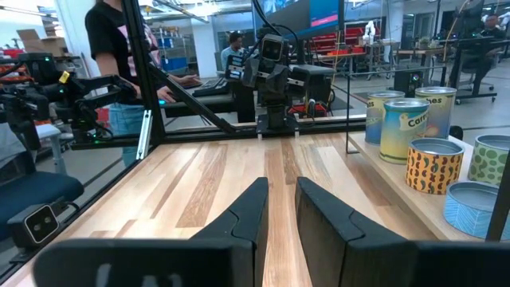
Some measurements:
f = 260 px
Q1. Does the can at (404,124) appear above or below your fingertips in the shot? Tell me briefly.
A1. In the shot, the can at (404,124) is above the fingertips.

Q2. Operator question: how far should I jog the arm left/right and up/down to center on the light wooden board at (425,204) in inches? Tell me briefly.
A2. 7.9 inches right and 5.0 inches down, then it's aligned.

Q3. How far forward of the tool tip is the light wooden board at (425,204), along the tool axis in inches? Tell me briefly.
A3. 7.1 inches from the fingertips.

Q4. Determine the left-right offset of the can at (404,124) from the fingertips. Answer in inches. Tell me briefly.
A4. 8.8 inches right, roughly.

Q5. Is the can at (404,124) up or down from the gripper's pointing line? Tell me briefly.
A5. Move down.

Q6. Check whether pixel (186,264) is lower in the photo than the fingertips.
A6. Yes.

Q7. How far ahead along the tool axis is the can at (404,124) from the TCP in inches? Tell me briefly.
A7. Approximately 11.9 inches.

